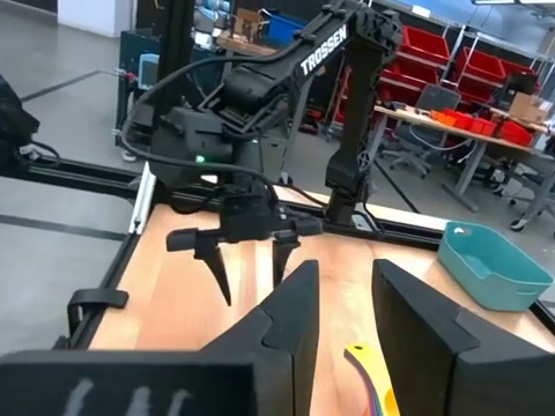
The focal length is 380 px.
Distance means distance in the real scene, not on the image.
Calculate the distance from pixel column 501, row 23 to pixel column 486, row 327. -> 5.86 metres
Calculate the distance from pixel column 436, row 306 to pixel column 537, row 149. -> 4.08 metres
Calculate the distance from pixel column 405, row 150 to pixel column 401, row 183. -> 0.53 metres
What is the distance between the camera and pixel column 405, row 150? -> 4.02 metres
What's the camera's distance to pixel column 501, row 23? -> 4.57 metres
